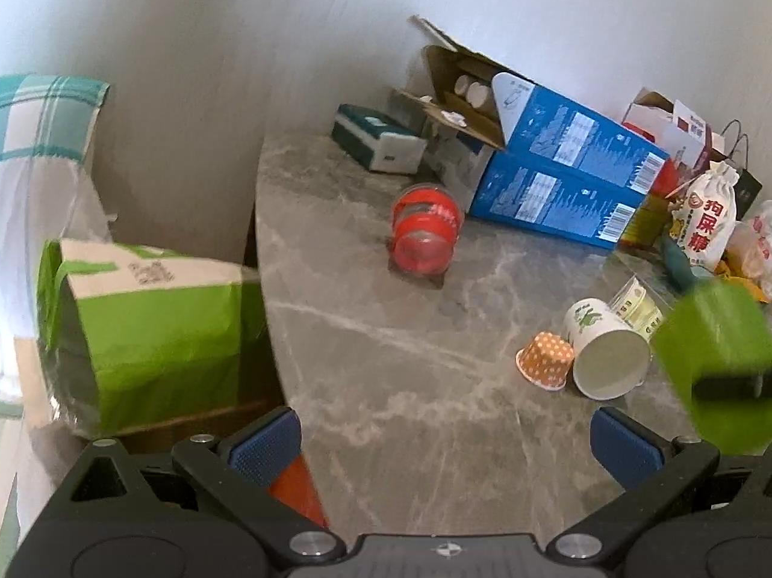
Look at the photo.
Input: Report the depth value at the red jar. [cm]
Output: 40.4 cm
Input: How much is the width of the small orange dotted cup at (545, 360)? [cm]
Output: 4.3 cm
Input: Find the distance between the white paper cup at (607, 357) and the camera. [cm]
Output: 36.0 cm
